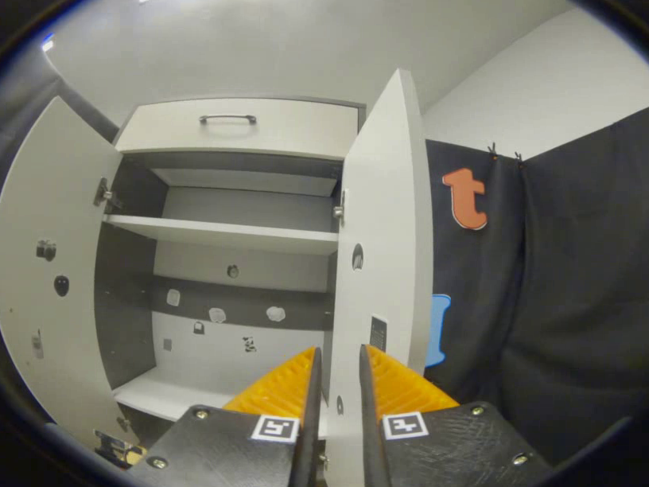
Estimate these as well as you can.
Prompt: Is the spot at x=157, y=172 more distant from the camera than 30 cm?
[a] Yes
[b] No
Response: a

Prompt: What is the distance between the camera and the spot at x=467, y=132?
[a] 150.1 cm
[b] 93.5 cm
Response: a

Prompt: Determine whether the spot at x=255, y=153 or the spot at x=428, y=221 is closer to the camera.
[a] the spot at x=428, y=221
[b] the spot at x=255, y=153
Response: a

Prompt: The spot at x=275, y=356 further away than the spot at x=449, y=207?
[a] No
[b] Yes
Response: a

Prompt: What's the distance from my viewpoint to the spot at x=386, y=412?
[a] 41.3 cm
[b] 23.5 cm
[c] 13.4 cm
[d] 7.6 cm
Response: d

